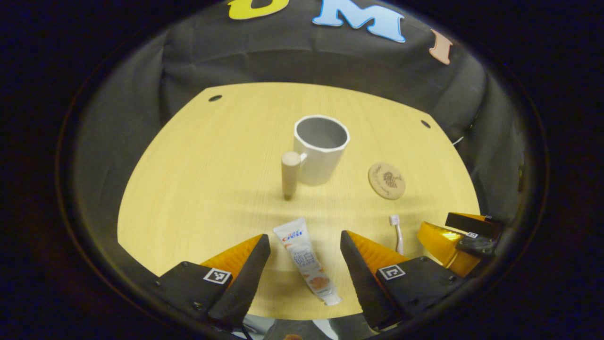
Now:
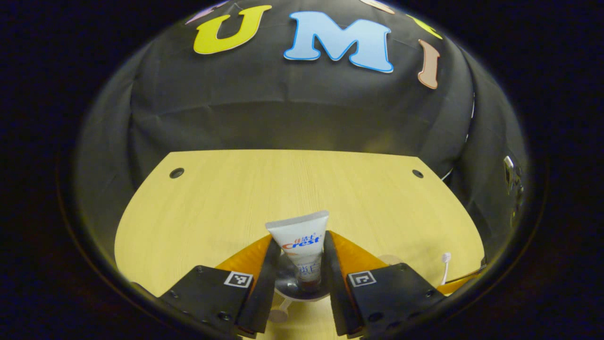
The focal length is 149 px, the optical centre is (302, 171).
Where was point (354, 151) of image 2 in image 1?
[369, 97]
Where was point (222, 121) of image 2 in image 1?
[257, 64]
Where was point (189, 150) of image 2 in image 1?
[224, 84]
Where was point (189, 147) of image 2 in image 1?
[225, 85]
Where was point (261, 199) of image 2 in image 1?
[284, 116]
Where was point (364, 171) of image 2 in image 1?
[373, 111]
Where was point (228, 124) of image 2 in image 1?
[262, 66]
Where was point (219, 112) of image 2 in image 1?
[254, 57]
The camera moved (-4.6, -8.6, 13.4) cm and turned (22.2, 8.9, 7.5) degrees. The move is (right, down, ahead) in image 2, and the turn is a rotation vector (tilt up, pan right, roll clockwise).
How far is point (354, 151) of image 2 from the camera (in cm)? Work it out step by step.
Same point in image 1: (369, 97)
Lens distortion: too large to triangulate
Estimated depth ≈ 65.1 cm
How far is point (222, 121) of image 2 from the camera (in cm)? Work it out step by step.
Same point in image 1: (257, 64)
Lens distortion: too large to triangulate
Estimated depth ≈ 50.0 cm
